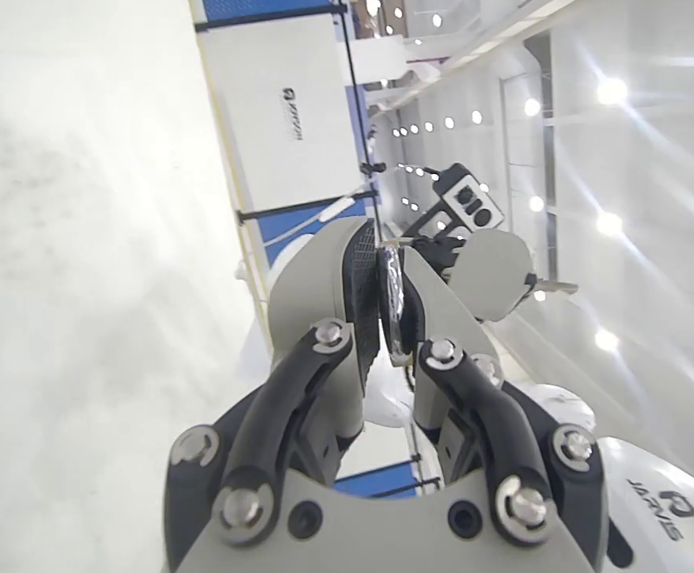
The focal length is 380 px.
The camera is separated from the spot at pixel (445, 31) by 9.25 m.
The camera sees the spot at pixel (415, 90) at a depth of 10.23 m.
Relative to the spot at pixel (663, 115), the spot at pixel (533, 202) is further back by 3.13 m.
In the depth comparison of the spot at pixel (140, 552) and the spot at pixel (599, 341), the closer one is the spot at pixel (140, 552).
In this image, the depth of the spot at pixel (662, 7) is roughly 5.20 m.
